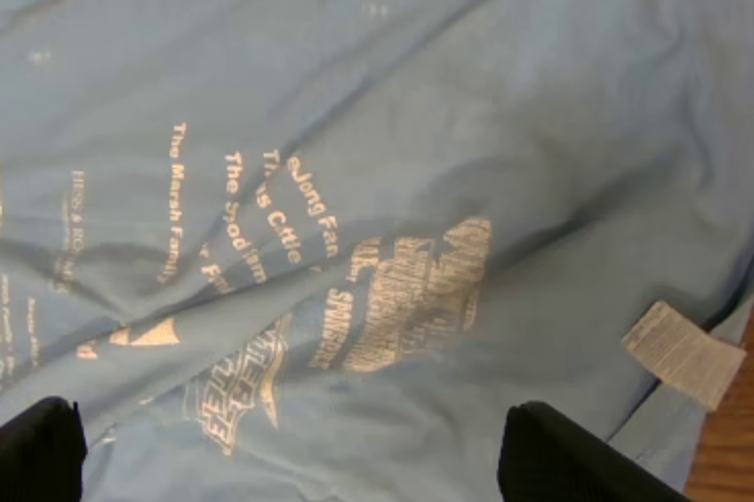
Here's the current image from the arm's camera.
The small white label, relative to the gripper: left side or right side?
(a) left
(b) right
-> b
Along the approach axis only, how far from the fingertips to the small white label?
(a) 0.406 metres
(b) 0.242 metres
(c) 0.144 metres
(d) 0.682 metres
-> c
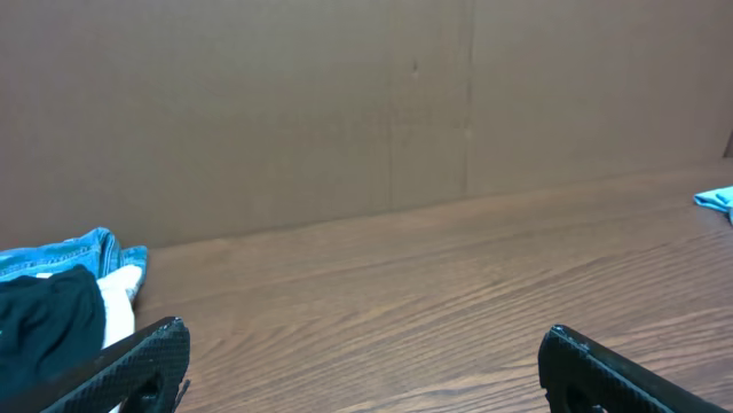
The black garment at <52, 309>, relative to the gripper: left side or right side?
(a) left
(b) right
-> a
Along the approach axis only, how far from the fingertips to the black garment?
(a) 0.213 metres
(b) 0.838 metres
(c) 0.530 metres
(d) 0.336 metres
-> a
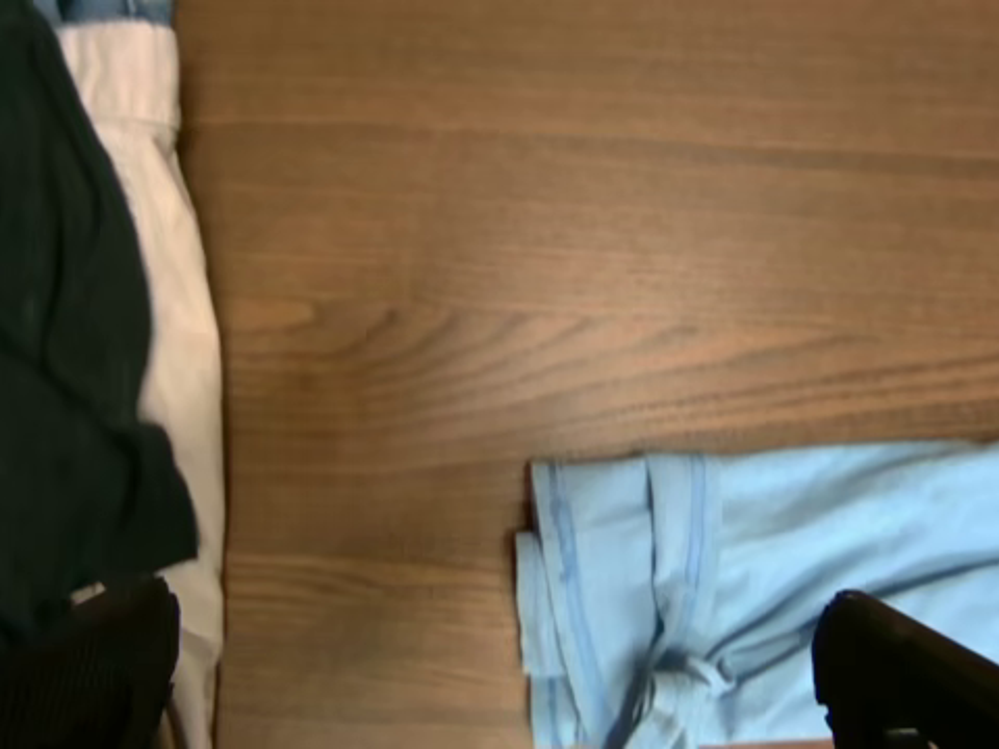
The black garment at <11, 498>, relative to the gripper: left side or right side?
(a) right
(b) left
-> b
Along the approach axis only, how far from the fingertips to the black garment at <11, 498>?
(a) 0.154 metres
(b) 0.078 metres
-> a
